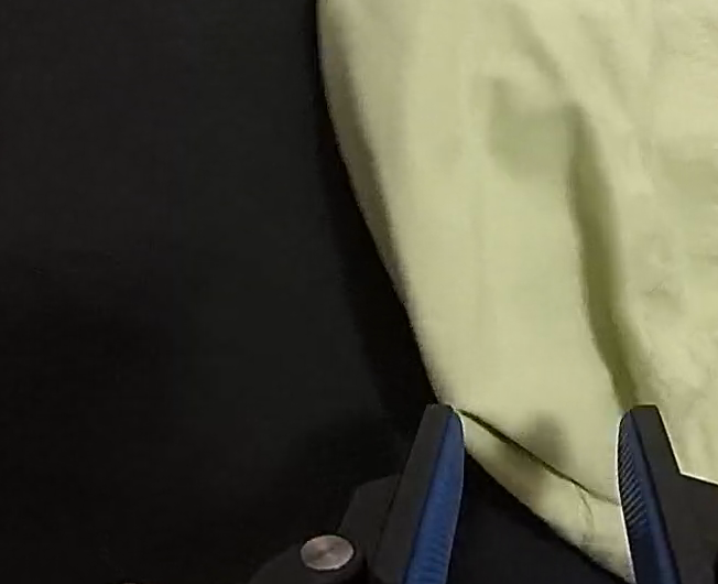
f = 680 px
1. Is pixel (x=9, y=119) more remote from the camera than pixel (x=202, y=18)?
No
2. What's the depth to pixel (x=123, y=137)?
Around 14.6 cm
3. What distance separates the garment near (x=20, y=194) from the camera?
Around 13.2 cm
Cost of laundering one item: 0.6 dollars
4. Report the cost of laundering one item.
Laundering one item costs 0.6 dollars.
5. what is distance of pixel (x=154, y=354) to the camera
Around 13.8 cm
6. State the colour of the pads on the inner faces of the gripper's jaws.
Blue
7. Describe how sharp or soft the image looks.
Somewhat soft and slightly blurry
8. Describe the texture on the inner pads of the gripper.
Fine parallel ridges
